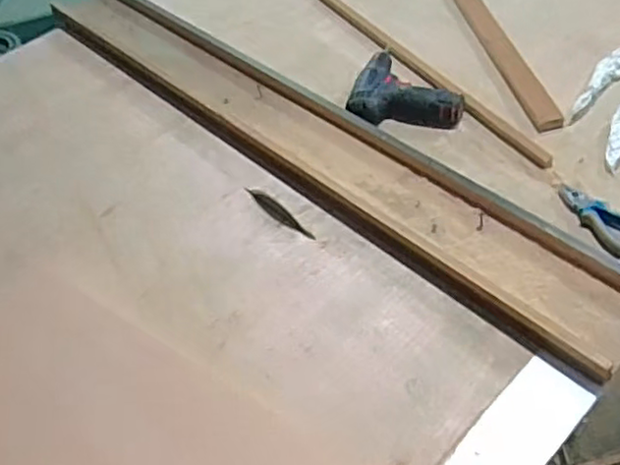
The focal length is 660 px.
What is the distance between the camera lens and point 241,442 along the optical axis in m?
0.739

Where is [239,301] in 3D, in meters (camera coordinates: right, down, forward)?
(-0.092, 0.091, 0.880)

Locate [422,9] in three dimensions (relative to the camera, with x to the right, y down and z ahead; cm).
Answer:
(21.8, -43.1, 125.7)

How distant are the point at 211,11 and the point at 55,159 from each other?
44.6 centimetres

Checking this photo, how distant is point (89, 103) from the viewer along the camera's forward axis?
3.997 feet

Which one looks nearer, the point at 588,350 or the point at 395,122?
the point at 588,350

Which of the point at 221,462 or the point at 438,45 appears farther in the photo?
the point at 438,45

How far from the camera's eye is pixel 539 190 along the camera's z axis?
3.037ft

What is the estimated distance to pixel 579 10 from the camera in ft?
3.976

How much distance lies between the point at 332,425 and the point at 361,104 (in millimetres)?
531

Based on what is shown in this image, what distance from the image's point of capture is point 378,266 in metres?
0.887

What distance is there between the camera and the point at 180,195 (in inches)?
40.71

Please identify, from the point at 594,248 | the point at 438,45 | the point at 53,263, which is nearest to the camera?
the point at 594,248

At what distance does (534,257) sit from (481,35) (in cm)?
52.5

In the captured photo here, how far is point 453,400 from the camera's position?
0.746m

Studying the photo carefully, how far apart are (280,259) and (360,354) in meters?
0.192

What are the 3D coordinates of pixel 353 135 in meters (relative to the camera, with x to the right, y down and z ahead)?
(0.070, -0.155, 1.047)

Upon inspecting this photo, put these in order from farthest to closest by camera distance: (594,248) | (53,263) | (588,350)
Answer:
(53,263) → (594,248) → (588,350)

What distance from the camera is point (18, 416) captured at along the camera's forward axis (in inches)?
32.10

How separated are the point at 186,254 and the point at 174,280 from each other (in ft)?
0.156

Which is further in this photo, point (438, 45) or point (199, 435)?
point (438, 45)

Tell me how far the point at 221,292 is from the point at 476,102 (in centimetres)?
51.4

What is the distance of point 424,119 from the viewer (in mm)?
1045
